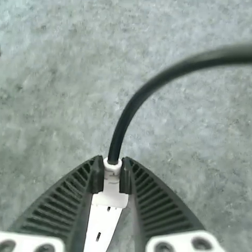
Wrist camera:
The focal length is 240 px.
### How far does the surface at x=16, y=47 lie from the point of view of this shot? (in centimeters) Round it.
23 cm

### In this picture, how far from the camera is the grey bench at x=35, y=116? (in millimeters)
208 mm

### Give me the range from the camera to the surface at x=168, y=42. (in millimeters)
225 mm

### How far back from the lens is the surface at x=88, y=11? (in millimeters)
235 mm

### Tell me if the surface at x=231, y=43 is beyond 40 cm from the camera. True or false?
false

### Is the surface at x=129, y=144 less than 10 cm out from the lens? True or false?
false

